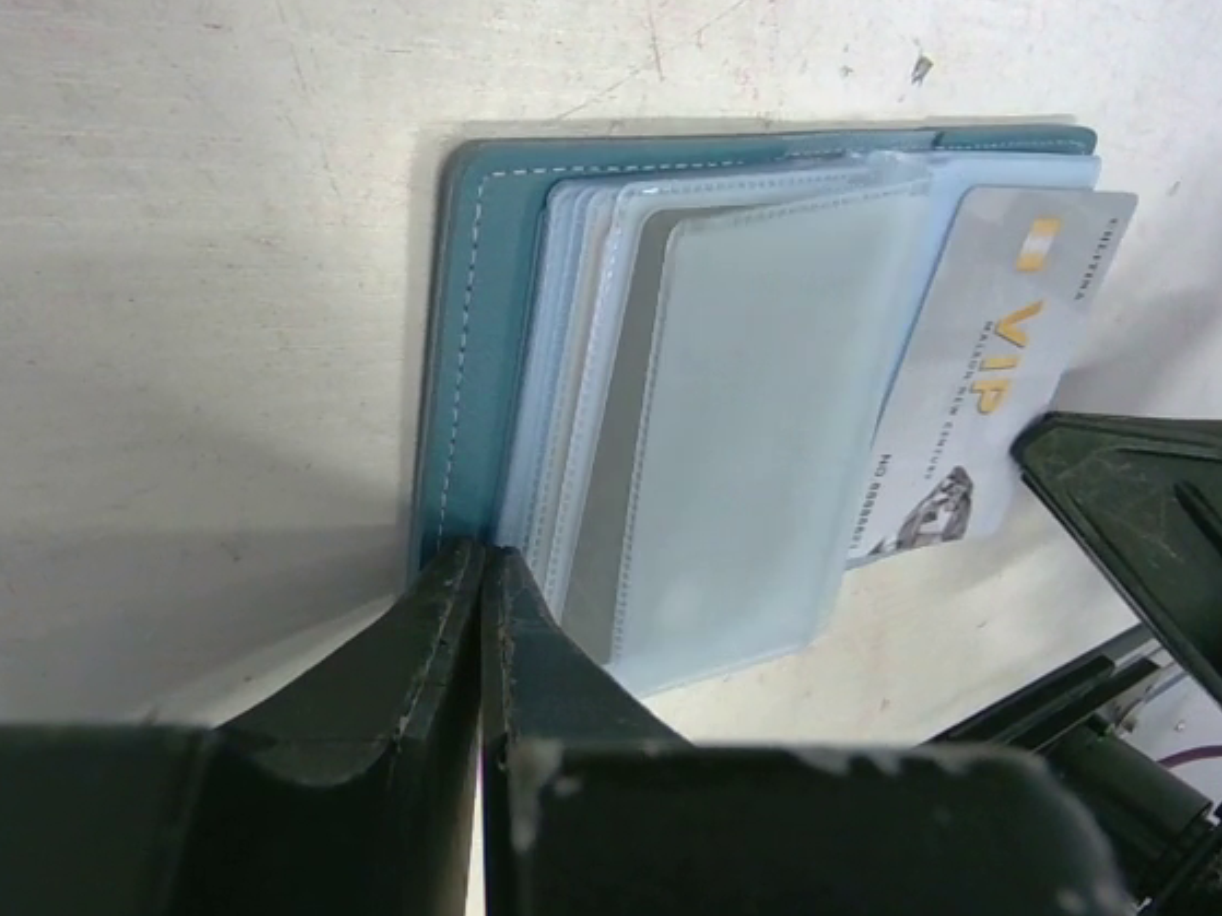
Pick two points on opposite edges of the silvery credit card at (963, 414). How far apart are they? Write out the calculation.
True size ≈ 8.6 cm
Edge pixels: (911, 547), (1052, 192)
Apparent size = sqrt((1052 - 911)^2 + (547 - 192)^2) = 382 px
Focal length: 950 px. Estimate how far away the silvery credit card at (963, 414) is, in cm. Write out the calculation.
Distance = focal length * true size / apparent size = 950 * 8.6 / 382 = 21.4 cm
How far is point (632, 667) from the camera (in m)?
0.176
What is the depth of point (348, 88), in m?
0.107
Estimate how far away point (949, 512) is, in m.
0.229
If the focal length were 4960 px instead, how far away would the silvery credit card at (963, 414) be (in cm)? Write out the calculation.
Distance = focal length * true size / apparent size = 4960 * 8.6 / 382 = 111.7 cm
